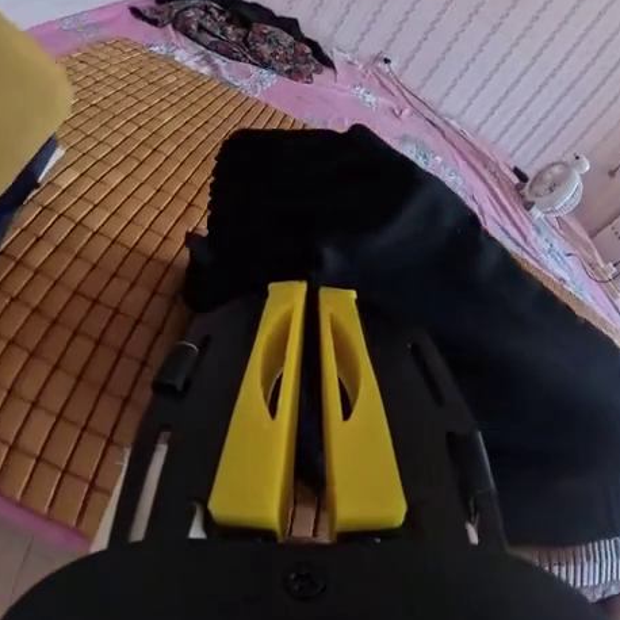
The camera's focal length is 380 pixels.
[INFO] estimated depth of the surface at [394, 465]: 71 mm.
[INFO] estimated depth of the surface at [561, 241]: 1394 mm.
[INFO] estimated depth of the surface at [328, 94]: 1068 mm.
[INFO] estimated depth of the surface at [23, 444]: 255 mm.
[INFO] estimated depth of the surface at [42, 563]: 217 mm.
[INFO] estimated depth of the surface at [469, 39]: 1537 mm.
